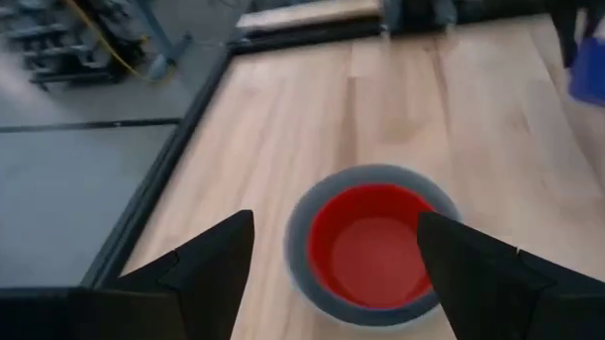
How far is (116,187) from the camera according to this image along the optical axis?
6.202 feet

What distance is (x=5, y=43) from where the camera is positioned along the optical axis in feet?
9.02

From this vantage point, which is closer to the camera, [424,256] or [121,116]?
[424,256]

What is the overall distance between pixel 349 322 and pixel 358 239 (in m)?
0.10

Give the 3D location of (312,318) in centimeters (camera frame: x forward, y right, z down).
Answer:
(29.9, 0.9, 13.9)

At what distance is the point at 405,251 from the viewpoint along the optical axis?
30.2cm

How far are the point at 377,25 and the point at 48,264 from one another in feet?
6.37

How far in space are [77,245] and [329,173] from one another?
1798 mm

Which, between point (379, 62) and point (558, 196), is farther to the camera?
point (379, 62)

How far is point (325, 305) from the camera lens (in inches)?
9.99

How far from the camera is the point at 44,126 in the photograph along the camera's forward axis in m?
2.58

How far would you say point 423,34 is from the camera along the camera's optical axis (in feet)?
1.80

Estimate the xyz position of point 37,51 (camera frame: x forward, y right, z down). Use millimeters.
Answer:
(2687, -2205, -987)

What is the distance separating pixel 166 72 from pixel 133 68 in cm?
33.9

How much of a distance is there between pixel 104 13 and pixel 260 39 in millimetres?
2742

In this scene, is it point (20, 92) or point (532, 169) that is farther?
point (20, 92)

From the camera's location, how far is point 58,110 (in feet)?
8.83

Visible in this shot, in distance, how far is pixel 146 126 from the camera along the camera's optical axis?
7.298ft

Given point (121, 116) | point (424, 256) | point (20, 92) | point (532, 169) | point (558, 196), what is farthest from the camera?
point (20, 92)

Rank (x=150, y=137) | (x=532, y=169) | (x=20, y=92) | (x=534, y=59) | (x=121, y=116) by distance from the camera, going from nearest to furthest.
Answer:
(x=532, y=169), (x=534, y=59), (x=150, y=137), (x=121, y=116), (x=20, y=92)

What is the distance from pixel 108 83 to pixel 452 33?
2987 mm

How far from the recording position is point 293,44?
623 mm

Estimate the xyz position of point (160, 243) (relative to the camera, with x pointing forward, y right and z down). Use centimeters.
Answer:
(40.2, -17.7, 9.2)
